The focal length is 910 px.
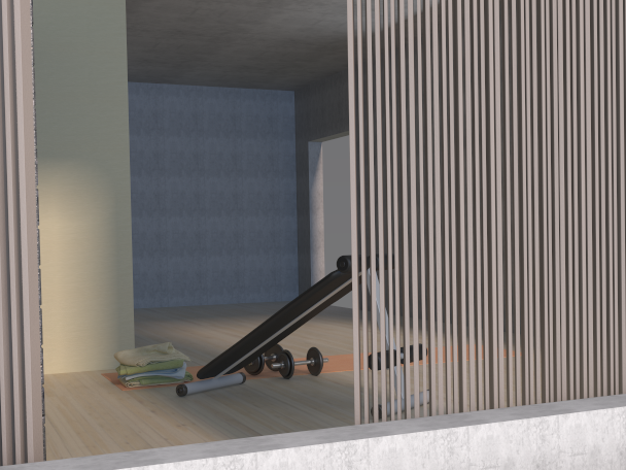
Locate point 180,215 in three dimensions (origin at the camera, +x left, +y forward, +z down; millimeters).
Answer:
(1651, 11576, -235)

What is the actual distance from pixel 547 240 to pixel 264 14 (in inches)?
213

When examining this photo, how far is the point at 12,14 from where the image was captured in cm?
247

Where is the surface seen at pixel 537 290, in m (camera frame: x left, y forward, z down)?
(-0.76, 3.05, 0.19)

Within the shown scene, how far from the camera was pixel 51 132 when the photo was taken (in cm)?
590

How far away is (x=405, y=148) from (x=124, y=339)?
366 centimetres

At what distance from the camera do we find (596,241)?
3148 mm

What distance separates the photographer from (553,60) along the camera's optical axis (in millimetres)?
3085

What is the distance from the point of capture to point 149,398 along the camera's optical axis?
4.87 m

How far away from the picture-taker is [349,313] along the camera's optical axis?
9.86m

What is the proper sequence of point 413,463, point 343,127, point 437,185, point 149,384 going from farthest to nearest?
point 343,127 > point 149,384 > point 437,185 > point 413,463

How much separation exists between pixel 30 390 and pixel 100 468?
0.29 metres

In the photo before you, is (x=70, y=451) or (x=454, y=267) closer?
(x=454, y=267)

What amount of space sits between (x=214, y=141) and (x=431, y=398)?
9.16 m

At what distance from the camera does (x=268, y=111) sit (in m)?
12.0

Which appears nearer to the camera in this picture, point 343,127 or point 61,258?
point 61,258

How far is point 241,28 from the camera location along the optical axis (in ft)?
27.9

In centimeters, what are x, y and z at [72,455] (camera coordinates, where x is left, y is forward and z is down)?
(94, 362, 86)

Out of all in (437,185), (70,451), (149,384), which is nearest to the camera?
(437,185)

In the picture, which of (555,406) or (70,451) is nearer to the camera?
(555,406)

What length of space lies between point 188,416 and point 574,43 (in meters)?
2.44

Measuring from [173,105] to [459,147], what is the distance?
900 cm

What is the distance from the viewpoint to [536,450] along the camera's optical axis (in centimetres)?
280
